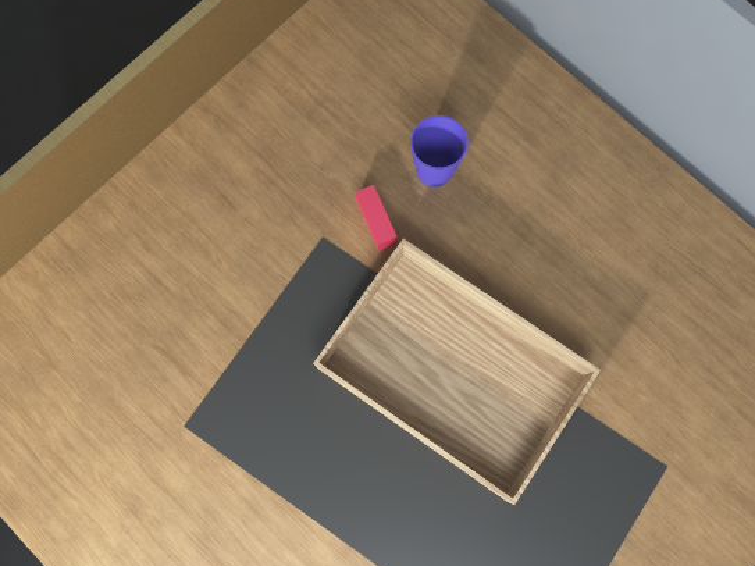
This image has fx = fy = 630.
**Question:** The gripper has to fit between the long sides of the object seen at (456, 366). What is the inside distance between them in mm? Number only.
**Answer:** 210

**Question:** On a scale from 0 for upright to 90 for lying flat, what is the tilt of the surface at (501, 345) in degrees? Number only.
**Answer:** 90

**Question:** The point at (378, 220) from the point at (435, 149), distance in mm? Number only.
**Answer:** 154

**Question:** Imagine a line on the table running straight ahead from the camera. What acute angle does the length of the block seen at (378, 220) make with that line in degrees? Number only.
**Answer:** 19

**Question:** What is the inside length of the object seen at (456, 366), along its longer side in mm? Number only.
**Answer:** 323

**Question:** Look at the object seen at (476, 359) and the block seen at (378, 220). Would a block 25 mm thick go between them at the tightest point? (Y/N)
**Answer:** N

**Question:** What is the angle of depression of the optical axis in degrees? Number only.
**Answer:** 76

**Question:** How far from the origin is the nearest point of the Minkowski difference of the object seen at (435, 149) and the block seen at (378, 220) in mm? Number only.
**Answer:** 69

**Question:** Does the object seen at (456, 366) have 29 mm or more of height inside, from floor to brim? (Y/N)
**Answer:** Y

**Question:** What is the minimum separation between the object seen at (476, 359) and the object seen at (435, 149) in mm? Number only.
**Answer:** 105

